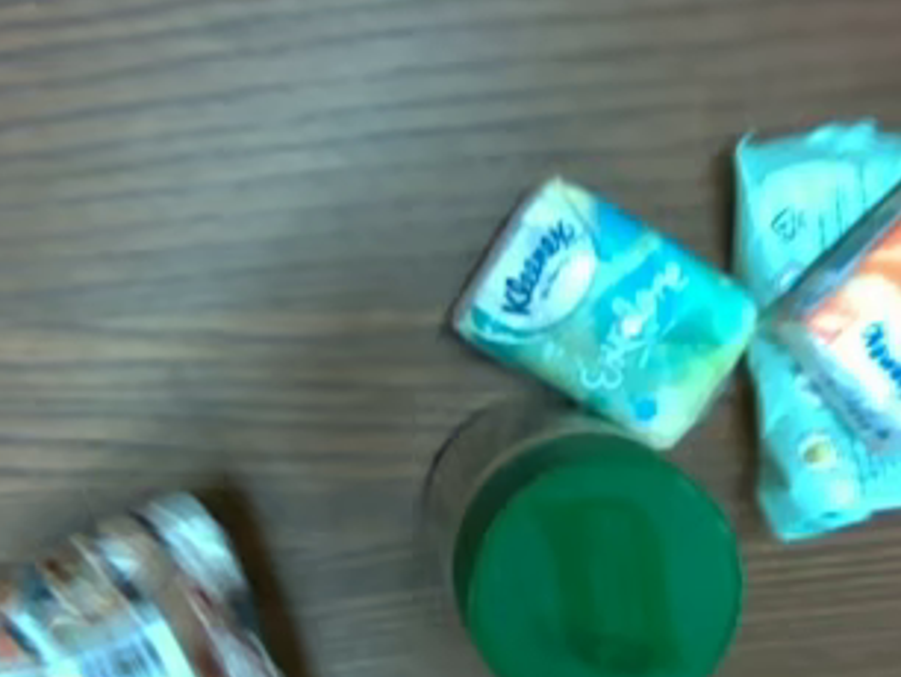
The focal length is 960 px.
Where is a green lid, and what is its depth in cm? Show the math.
Pixel: (599, 548)
Edge pixels: (499, 676), (693, 482)
Apparent size = sqrt((693 - 499)^2 + (676 - 482)^2) = 274 px
Physical size ≈ 6.3 cm
Distance = focal length * physical size / apparent size = 960 * 6.3 / 274 = 22.1 cm
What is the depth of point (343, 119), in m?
0.282
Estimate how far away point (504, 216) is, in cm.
29.0
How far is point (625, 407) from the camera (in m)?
0.267
